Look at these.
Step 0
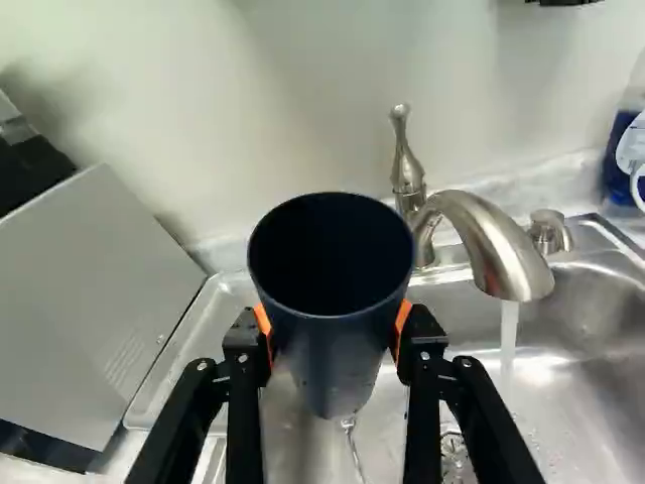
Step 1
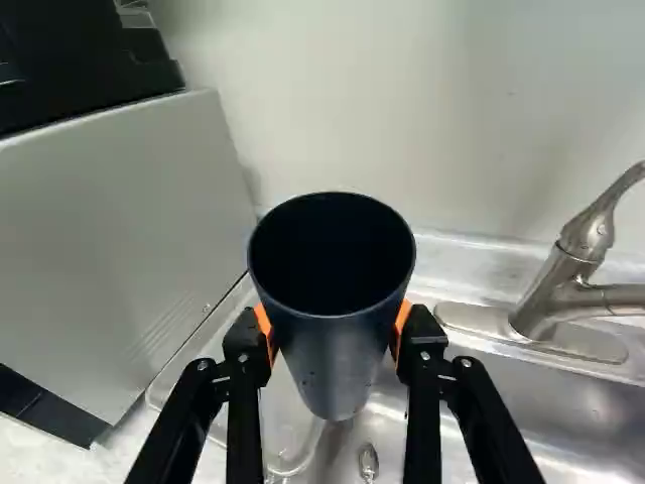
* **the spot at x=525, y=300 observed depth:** 0.34 metres
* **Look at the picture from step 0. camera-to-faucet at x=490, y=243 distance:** 0.19 metres
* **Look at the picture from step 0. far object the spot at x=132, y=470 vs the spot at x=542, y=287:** the spot at x=542, y=287
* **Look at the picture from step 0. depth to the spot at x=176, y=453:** 0.09 metres
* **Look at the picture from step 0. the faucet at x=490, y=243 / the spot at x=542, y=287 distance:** 0.04 metres
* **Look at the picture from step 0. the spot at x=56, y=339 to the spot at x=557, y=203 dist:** 0.81 metres
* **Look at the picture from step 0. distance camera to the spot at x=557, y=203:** 0.43 metres
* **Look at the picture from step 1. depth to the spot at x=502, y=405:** 0.10 metres
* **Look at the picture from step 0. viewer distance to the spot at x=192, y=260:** 0.54 metres
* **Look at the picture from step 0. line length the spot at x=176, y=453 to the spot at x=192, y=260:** 0.53 metres
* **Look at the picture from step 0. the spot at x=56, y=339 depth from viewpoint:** 0.30 metres
